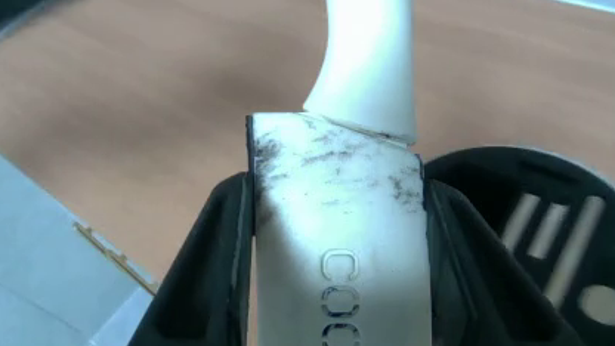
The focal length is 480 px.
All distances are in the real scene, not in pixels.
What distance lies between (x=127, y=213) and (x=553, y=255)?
19.36 inches

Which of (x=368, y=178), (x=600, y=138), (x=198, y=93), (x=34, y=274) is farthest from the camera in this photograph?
(x=34, y=274)

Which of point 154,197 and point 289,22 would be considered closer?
point 154,197

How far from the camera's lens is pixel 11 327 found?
3.656 feet

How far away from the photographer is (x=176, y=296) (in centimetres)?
9.0

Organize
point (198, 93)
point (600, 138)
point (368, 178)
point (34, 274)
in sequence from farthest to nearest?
point (34, 274), point (198, 93), point (600, 138), point (368, 178)

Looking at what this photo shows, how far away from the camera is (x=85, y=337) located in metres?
1.308

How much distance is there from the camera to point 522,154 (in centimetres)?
28.7

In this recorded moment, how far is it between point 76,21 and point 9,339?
2.511 feet

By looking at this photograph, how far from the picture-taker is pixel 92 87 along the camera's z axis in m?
0.782

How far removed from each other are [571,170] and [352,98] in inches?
7.68

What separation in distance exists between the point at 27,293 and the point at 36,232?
162mm

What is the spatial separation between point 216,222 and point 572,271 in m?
0.206

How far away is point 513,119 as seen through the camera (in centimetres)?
57.6

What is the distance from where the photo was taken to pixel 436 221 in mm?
121

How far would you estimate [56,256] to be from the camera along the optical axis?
1.146 metres

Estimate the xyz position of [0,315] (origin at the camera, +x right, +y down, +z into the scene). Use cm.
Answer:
(-71.1, 33.1, 108.3)

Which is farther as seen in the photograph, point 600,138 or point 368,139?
point 600,138

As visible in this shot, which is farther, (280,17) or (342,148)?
(280,17)

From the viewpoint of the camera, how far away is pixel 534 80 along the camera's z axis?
0.609m

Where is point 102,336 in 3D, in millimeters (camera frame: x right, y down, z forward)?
(-591, 472, 1353)

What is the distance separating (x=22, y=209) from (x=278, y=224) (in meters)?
1.101

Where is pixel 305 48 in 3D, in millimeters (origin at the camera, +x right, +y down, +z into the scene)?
(-3, -187, 740)
